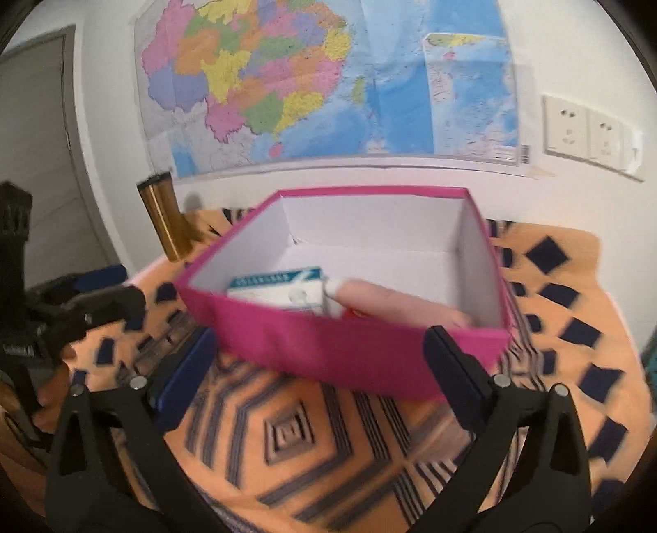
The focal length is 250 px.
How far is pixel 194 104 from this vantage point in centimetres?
45.1

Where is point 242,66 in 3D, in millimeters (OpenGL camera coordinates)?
(-143, 361, -360)

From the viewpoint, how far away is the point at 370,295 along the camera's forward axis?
0.825 ft

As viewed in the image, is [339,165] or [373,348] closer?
[373,348]

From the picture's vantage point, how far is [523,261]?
291 millimetres

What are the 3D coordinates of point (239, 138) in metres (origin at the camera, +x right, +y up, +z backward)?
(-0.159, 0.240, -0.451)

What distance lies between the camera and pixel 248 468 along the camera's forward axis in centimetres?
15.0

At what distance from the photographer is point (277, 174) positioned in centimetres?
45.9

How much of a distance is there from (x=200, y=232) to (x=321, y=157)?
1.204 feet

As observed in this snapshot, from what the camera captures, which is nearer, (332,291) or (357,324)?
(357,324)

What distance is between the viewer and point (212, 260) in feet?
0.916

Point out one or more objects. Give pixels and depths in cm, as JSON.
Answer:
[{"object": "patterned cloth", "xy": [329, 451], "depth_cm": 16.1}]

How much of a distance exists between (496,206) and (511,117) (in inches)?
5.47

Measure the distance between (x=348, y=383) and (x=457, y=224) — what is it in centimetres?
26.2

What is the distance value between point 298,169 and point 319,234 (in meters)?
0.126

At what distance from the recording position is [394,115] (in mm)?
315

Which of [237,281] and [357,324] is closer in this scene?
[357,324]

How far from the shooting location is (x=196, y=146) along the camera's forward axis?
51.6cm
